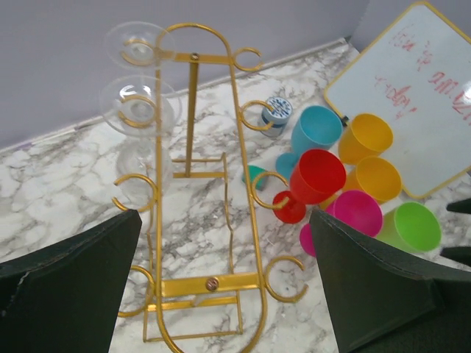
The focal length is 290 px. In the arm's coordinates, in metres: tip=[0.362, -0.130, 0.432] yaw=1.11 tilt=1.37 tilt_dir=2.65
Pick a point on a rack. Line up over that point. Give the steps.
Rack: pixel (212, 284)
Where the gripper would land: (194, 299)
Error right in the picture ~ 0.002 m
Error up in the picture ~ -0.021 m, ignoring height (the point only appears above the landing spot because of the viewpoint)
Picture right, in the arm's axes = (cos(yaw), sin(yaw)) = (cos(1.11), sin(1.11)) = (0.445, 0.896)
Picture up, in the arm's axes = (-sin(yaw), cos(yaw)) = (-0.896, 0.445)
Move = error right * picture right + error up * picture up = 0.002 * (0.445, 0.896) + (-0.021) * (-0.896, 0.445) = (0.020, -0.008) m
Target = tip + move = (0.362, -0.130) + (0.020, -0.008) = (0.382, -0.138) m
Distance to move = sqrt(0.020**2 + (-0.008)**2) = 0.022 m
Lined up already (within 0.02 m)? 0.022 >= 0.02, so no
